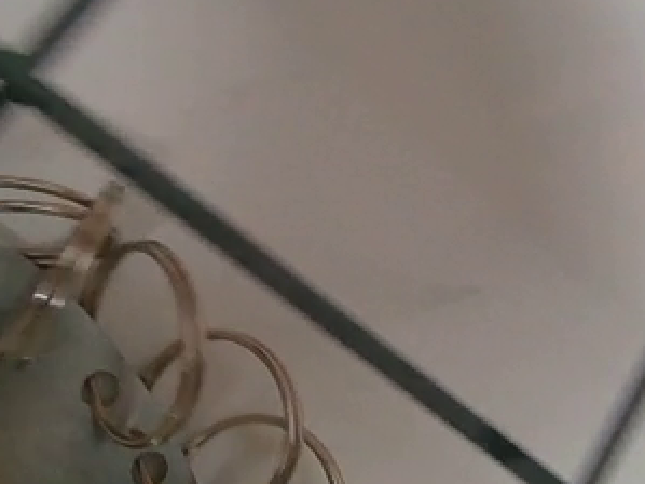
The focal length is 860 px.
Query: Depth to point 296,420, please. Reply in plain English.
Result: Its depth is about 113 mm.
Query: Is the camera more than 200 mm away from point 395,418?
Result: No.
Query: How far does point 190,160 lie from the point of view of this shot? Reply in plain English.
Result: Roughly 110 mm.
